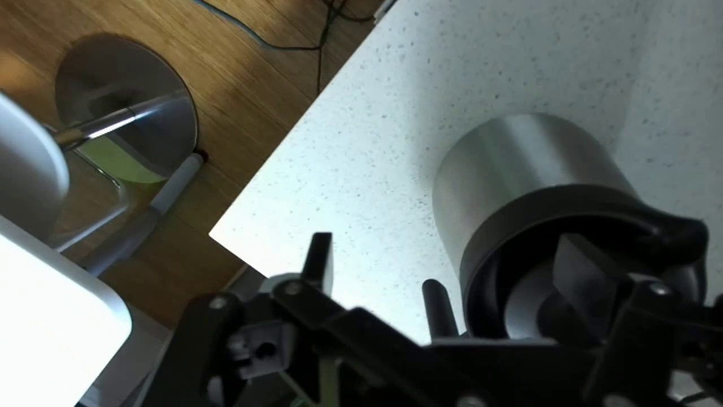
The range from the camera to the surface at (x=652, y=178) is 38.0 cm.
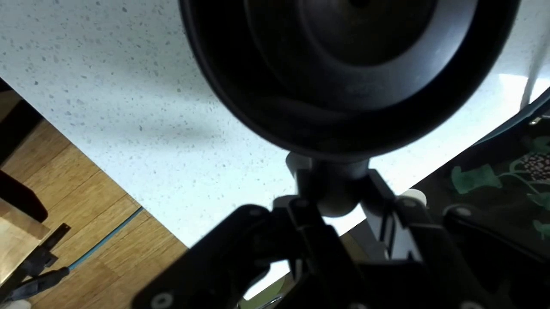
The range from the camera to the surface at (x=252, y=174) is 32.2 cm.
